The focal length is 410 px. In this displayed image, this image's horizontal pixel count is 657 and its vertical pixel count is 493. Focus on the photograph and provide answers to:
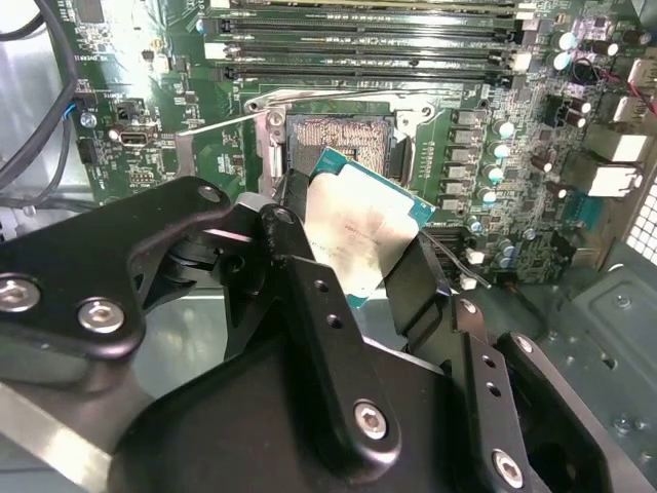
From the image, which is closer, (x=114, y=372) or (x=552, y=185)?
(x=114, y=372)

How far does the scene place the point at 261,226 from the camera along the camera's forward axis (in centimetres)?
10.7

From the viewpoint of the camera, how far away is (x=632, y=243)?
0.227 metres

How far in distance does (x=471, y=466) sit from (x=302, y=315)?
1.51 inches

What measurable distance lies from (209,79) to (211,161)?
1.76 inches

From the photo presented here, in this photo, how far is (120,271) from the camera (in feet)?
0.228

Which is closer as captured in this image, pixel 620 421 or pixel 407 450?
pixel 407 450

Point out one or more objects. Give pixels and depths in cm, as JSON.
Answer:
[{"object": "cpu", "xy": [361, 229], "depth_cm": 14.5}, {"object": "open socket", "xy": [340, 140], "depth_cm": 22.8}]

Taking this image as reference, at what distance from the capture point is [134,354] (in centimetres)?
6.3

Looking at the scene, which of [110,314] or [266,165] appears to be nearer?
[110,314]

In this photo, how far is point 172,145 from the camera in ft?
0.745

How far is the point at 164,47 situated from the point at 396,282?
165 mm

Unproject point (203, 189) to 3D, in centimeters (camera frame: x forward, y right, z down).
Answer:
(10.5, -3.2, -1.4)

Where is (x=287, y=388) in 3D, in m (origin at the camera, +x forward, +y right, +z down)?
(0.069, -0.007, 0.025)

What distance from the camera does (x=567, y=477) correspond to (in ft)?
0.284

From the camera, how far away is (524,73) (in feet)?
0.666

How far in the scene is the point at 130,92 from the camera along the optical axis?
212 millimetres

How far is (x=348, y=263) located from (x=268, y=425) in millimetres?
94
